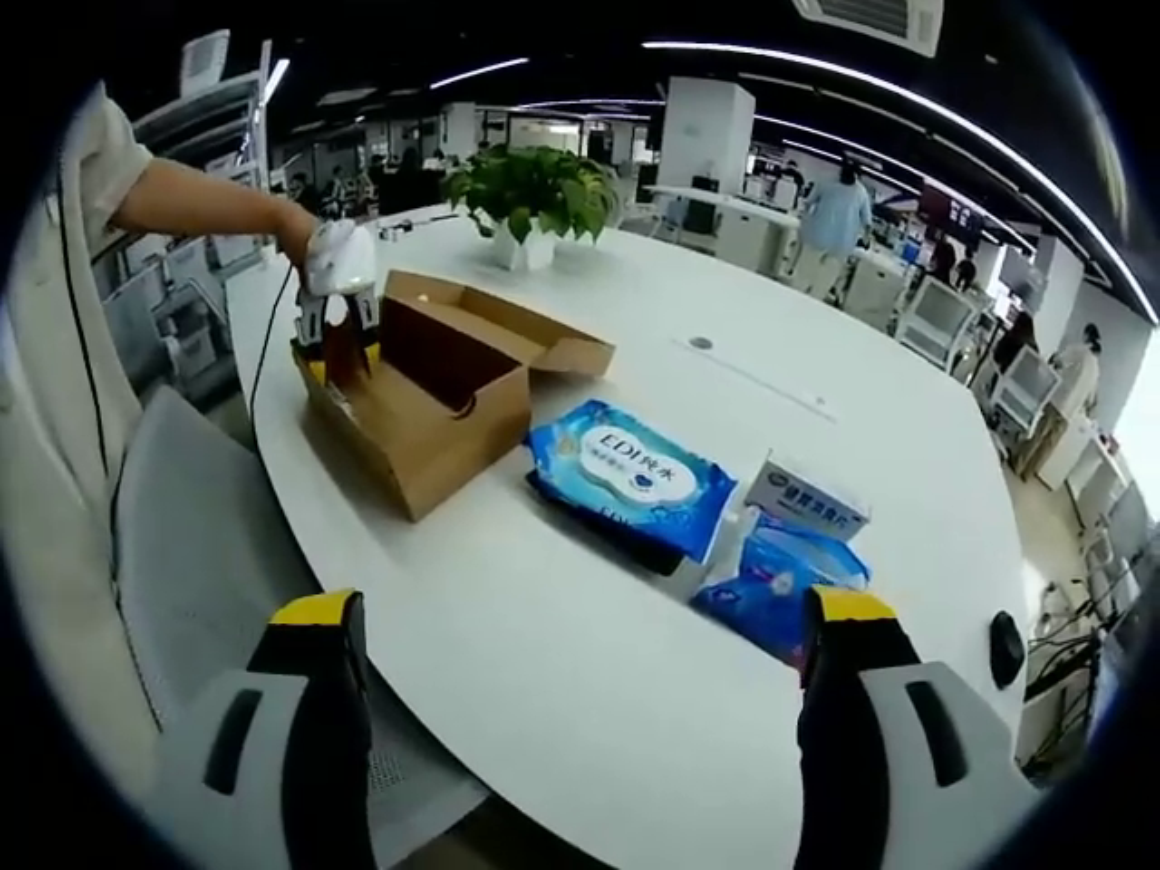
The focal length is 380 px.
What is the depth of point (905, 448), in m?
0.431
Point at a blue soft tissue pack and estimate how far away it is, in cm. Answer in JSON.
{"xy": [599, 457], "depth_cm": 32.7}
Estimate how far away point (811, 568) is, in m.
0.223
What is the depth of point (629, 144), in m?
4.795
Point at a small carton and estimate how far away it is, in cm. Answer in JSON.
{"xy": [448, 330], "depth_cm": 39.9}
